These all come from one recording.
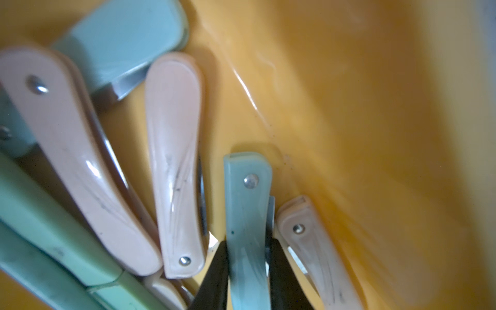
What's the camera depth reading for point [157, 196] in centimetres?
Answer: 7.4 centimeters
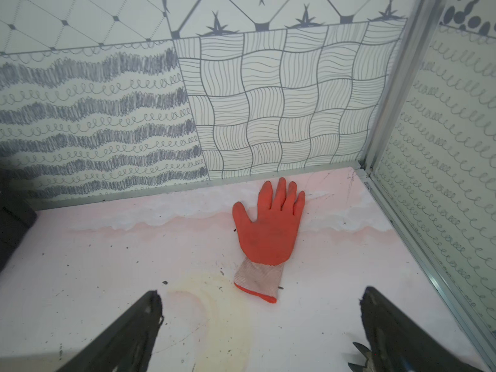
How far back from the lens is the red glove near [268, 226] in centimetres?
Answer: 37.0 centimeters
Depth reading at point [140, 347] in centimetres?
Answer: 8.4 centimeters
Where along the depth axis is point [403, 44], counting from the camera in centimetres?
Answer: 35.1 centimeters
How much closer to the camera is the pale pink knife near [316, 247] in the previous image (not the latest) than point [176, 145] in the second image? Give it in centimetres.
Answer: 35.1 centimeters
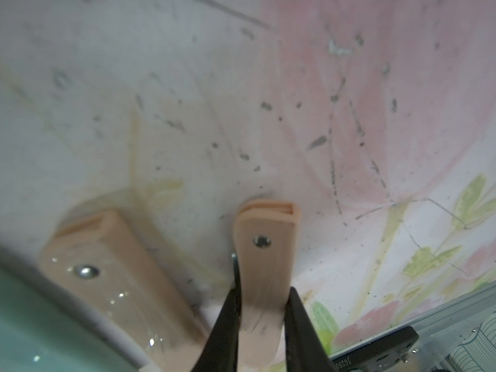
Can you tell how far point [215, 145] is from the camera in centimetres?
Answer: 5.8 centimeters
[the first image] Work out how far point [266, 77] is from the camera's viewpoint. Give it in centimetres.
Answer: 7.5 centimeters
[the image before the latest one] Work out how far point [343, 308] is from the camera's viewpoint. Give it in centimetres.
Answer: 28.7 centimeters
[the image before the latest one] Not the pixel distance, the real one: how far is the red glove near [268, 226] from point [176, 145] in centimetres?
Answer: 24.4 centimeters
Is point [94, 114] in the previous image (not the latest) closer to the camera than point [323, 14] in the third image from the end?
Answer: no
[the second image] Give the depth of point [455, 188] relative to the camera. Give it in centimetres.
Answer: 31.4 centimeters
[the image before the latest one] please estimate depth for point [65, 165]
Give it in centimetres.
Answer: 44.3 centimeters
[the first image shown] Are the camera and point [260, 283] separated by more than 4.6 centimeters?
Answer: yes
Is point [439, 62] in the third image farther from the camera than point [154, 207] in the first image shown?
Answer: no
